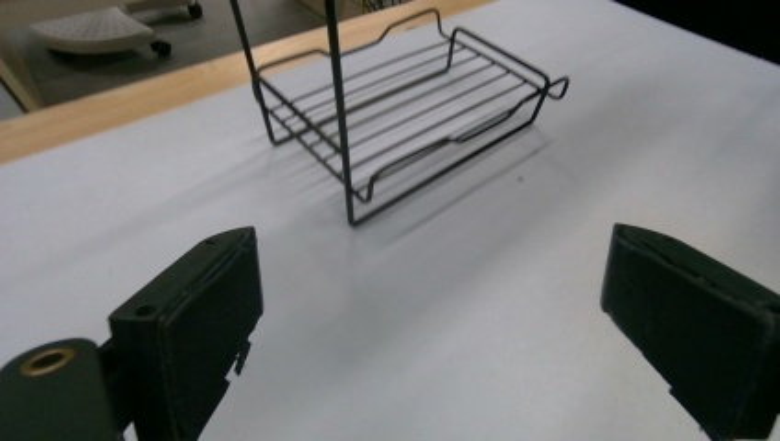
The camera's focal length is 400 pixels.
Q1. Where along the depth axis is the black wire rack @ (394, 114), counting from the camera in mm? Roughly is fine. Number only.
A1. 349

